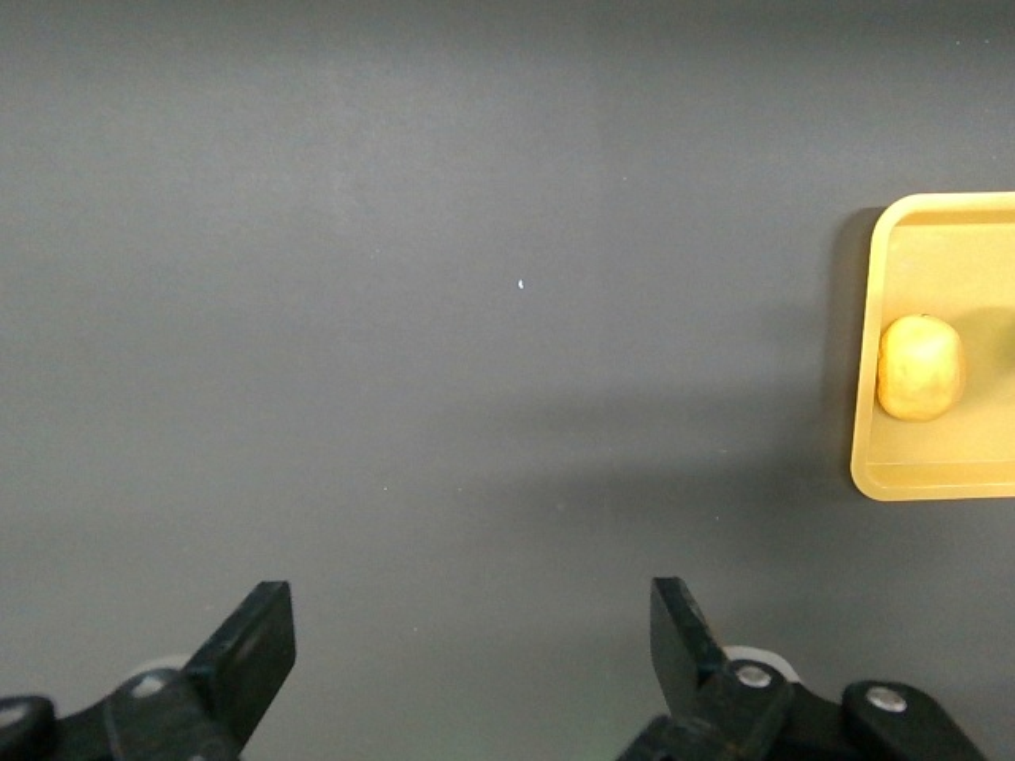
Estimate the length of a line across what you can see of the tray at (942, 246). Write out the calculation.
Real size ≈ 26.5 cm
Opposite edges: (933, 194), (933, 498)
Apparent size = 498 − 194 = 304 px
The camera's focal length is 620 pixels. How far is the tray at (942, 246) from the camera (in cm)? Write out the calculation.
Distance = focal length × real size / apparent size = 620 × 26.5 / 304 = 54.0 cm
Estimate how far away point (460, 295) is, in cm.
52.4
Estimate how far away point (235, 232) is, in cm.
50.9
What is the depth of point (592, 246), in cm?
51.9
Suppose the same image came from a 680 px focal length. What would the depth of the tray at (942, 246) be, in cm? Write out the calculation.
Distance = focal length × real size / apparent size = 680 × 26.5 / 304 = 59.3 cm
